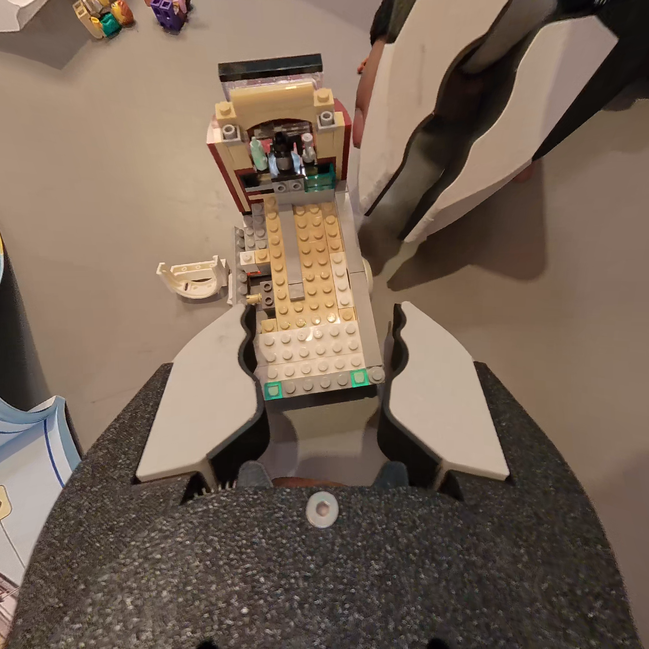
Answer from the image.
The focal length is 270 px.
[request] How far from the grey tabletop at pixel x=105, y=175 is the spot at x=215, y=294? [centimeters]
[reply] 12.0 cm.
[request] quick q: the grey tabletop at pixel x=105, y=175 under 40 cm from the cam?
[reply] Yes.
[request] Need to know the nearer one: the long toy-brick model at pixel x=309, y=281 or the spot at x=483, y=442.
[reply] The spot at x=483, y=442.
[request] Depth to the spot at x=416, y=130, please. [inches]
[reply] 4.2 in.
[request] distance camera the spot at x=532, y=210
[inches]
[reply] 6.9 in.
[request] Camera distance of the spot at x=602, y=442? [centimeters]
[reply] 14.2 cm.
